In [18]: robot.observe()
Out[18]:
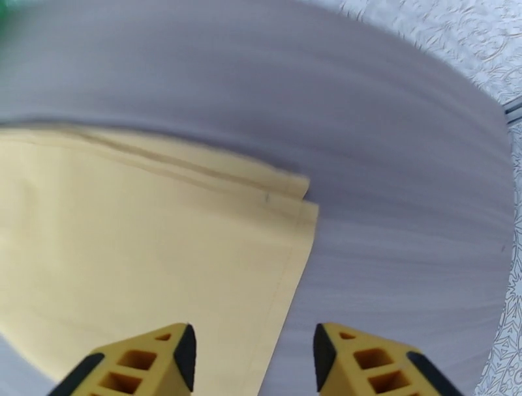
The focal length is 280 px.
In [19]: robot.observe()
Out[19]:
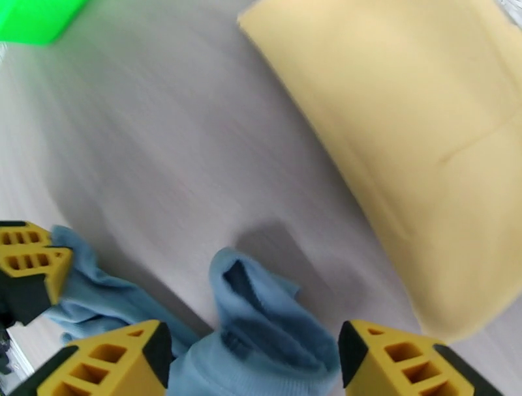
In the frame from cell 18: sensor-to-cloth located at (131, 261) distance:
18.7 cm
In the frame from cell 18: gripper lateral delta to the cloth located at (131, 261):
Left by 9.9 cm
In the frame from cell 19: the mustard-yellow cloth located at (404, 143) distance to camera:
10.3 cm
